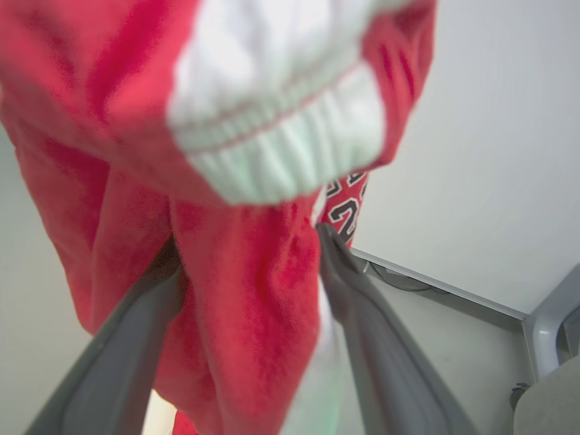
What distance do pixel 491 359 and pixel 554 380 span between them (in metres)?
0.250

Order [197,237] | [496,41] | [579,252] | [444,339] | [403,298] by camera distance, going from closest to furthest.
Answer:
[197,237] < [496,41] < [579,252] < [444,339] < [403,298]

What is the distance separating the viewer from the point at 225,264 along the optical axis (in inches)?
2.87

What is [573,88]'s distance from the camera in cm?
41.3

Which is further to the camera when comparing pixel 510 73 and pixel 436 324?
pixel 436 324

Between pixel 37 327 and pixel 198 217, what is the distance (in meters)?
0.677

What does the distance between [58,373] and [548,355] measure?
2.837ft

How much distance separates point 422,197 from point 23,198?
3.496ft

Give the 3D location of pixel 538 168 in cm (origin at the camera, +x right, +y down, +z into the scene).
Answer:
(38.0, -7.5, 48.0)

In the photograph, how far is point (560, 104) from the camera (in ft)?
1.402

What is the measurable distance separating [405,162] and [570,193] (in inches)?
9.59

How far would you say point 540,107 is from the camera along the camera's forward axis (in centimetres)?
43.8

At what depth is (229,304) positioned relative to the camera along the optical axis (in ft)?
0.251

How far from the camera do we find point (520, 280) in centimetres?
58.6

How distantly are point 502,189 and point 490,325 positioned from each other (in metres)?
0.345

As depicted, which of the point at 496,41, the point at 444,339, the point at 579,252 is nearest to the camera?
the point at 496,41

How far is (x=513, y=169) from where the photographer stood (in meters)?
0.493

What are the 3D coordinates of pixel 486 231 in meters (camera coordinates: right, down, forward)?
(0.352, 0.025, 0.564)

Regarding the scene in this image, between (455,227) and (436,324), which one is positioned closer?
(455,227)

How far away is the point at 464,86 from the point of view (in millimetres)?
461

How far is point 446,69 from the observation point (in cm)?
45.8

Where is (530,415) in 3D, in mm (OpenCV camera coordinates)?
(304, 250, 387)

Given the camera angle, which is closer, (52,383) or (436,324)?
(52,383)
